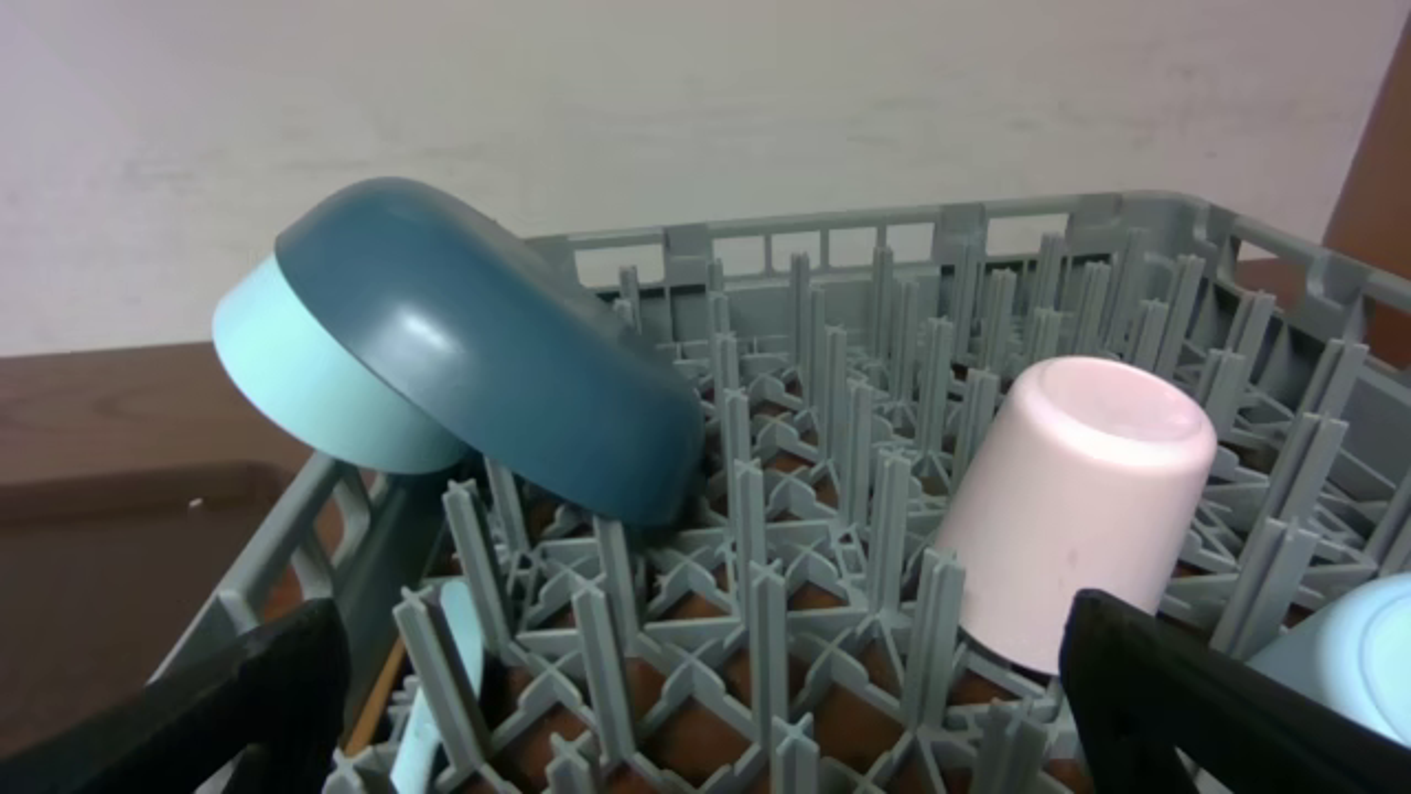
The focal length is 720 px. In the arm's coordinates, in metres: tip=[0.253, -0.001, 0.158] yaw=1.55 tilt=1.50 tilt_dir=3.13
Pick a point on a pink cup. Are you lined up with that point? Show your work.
Pink cup: pixel (1074, 503)
Where the gripper would land if it went straight down: below the picture
Offset right in the picture ≈ 0.103 m
Offset up in the picture ≈ 0.100 m
Picture right, in the arm's axes = (cos(yaw), sin(yaw)) = (cos(1.55), sin(1.55)) = (0.021, 1.000)
Picture up, in the arm's axes = (-sin(yaw), cos(yaw)) = (-1.000, 0.021)
Move = offset right × picture right + offset up × picture up = 0.103 × (0.021, 1.000) + 0.100 × (-1.000, 0.021) = (-0.098, 0.105) m
Target = tip + move = (0.253, -0.001) + (-0.098, 0.105) = (0.155, 0.104) m
Length of the move = √((-0.098)² + 0.105²) = 0.144 m
Lined up (within 0.02 m)? 0.144 ≥ 0.02, so no
